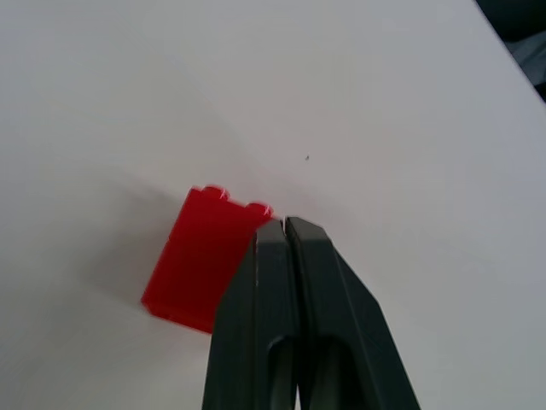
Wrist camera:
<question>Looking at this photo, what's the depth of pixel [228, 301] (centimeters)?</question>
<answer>6.3 cm</answer>
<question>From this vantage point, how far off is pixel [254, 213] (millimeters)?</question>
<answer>106 mm</answer>
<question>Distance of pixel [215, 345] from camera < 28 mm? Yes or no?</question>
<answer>No</answer>
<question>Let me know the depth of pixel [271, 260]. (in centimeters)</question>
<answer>6.8 cm</answer>
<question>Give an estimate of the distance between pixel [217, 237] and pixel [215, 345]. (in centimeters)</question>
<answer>4.5 cm</answer>
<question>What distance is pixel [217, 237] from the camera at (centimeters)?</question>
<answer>10.0 cm</answer>
